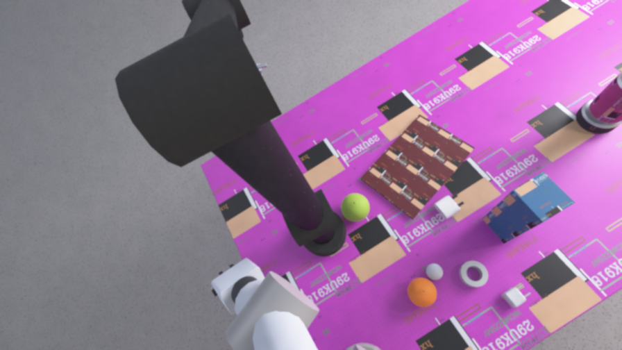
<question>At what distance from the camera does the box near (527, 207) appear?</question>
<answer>Approximately 55.4 centimetres.</answer>
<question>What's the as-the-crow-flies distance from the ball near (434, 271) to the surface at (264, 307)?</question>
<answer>About 42.1 centimetres.</answer>
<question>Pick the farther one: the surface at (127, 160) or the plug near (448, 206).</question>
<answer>Probably the surface at (127, 160).</answer>
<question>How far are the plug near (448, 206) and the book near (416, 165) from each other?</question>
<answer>Roughly 13.0 centimetres in a straight line.</answer>
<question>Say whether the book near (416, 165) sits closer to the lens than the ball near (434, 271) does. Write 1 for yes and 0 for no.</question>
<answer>0</answer>
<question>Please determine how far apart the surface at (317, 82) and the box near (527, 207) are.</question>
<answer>The distance is about 164.0 centimetres.</answer>
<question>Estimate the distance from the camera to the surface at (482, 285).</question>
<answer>67.3 centimetres or so.</answer>
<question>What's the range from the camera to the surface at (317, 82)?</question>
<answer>Around 202.2 centimetres.</answer>
